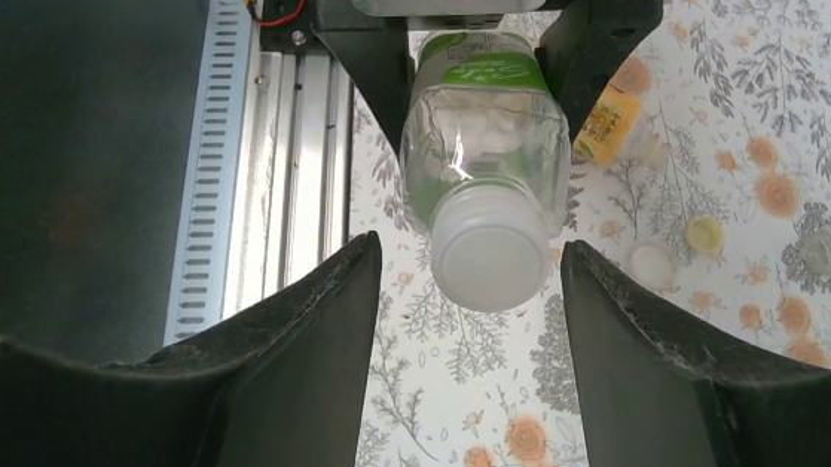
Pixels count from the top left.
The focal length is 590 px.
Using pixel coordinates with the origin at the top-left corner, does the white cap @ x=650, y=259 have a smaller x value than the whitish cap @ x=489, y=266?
no
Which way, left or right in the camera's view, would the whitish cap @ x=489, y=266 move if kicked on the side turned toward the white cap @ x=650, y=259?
left
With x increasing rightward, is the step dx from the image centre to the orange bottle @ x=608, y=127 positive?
yes
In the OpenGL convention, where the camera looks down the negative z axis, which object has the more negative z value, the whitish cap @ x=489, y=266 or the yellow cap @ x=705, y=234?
the yellow cap
